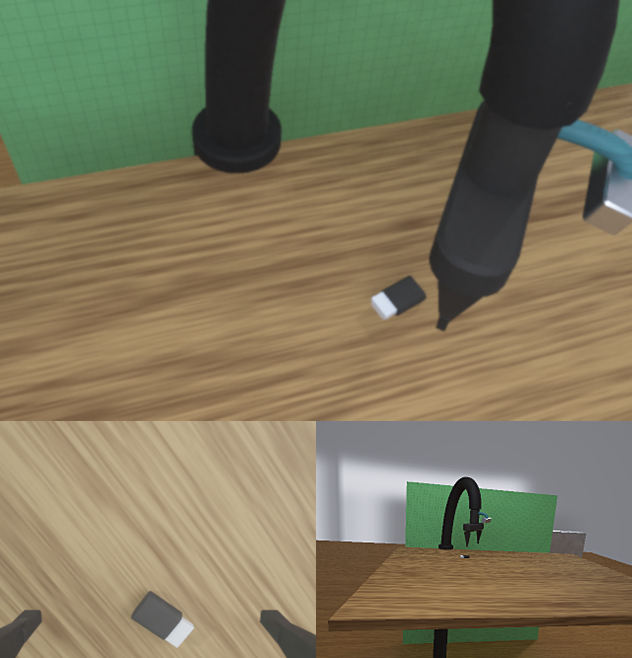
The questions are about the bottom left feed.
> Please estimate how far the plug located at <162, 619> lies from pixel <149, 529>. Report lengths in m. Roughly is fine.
roughly 0.07 m
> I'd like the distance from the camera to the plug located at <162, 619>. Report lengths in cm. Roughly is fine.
Somewhere near 20 cm.
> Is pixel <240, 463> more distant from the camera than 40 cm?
No
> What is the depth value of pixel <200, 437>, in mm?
It's roughly 185 mm from the lens.
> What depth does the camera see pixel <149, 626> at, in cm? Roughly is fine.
20 cm from the camera.
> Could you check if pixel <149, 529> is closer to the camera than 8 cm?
No
